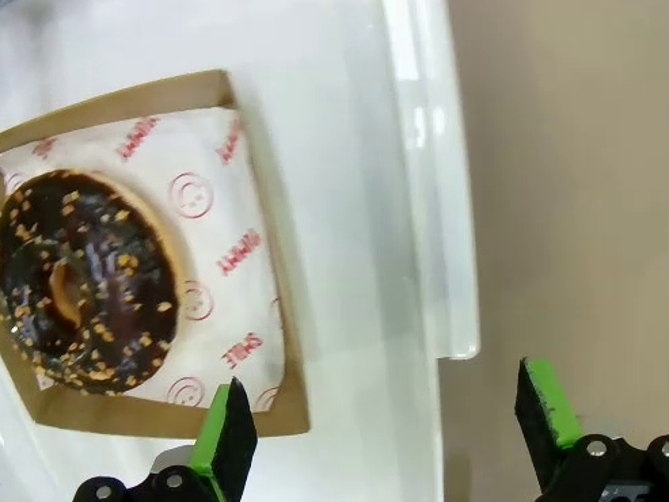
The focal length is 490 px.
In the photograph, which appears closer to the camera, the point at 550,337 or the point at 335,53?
the point at 335,53

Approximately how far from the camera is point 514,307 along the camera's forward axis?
19.0 cm

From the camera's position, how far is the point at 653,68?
164mm

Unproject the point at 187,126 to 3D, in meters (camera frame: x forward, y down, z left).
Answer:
(0.161, -0.043, 0.051)

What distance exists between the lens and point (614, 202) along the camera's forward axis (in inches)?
7.02

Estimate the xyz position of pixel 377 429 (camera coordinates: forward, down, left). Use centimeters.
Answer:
(19.8, 7.5, -1.8)

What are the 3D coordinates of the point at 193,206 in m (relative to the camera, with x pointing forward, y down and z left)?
(0.168, -0.015, 0.050)

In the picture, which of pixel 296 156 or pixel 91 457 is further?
pixel 91 457

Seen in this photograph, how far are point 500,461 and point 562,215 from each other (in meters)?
0.119

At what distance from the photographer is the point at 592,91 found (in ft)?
0.546

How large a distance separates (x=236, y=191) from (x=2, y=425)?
0.658 ft

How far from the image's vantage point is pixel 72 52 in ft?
0.501

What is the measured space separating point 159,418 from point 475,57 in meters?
0.190

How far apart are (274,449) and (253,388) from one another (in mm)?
33

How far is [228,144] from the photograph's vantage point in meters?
0.163

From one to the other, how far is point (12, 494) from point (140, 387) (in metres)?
0.158

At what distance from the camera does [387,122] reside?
0.162 meters

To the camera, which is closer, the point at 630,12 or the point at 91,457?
the point at 630,12

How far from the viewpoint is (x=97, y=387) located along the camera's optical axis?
17.8cm

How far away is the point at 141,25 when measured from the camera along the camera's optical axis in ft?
0.488

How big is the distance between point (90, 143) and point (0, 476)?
0.223m
